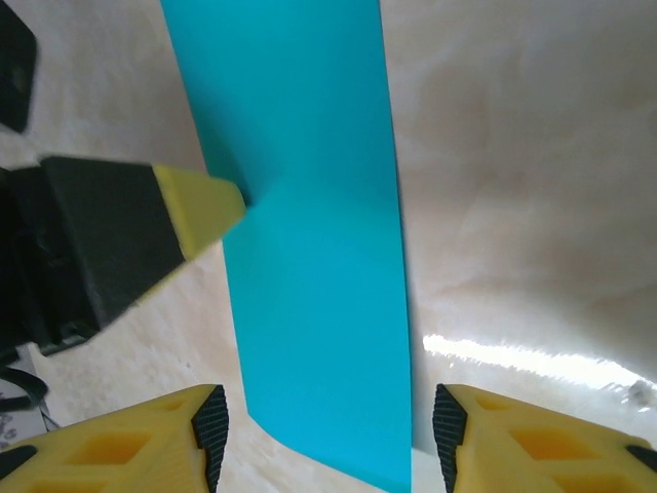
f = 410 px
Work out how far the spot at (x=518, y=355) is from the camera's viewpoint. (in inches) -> around 4.6 in
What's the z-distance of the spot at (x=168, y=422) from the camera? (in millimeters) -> around 72 mm
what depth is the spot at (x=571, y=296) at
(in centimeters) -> around 10.4 cm
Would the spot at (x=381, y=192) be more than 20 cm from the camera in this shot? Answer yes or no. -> no
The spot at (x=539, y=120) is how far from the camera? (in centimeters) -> around 9.9 cm
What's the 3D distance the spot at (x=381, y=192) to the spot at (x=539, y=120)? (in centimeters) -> around 5.0 cm
